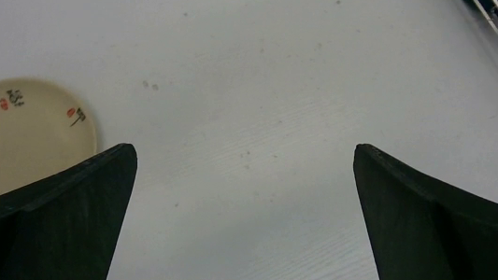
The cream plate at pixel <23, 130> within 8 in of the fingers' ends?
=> No
